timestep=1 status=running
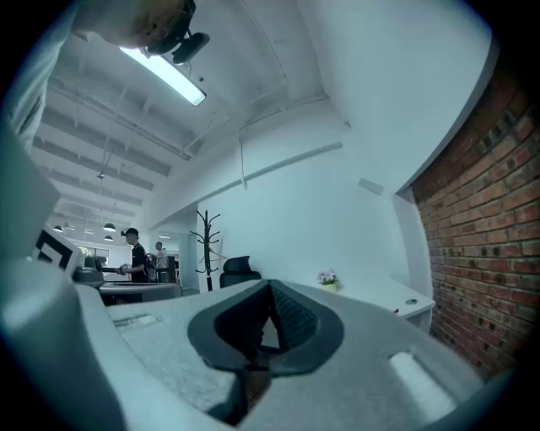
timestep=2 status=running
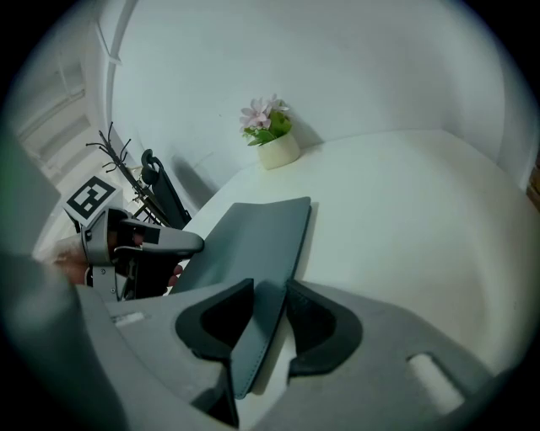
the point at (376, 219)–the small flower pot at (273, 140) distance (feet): 1
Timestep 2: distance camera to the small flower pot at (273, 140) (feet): 1
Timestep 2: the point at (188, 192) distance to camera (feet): 3
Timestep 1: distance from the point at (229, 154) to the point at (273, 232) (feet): 5
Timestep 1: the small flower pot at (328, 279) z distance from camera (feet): 3
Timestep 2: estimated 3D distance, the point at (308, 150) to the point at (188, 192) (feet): 4
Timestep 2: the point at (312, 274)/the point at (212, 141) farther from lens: point at (212, 141)
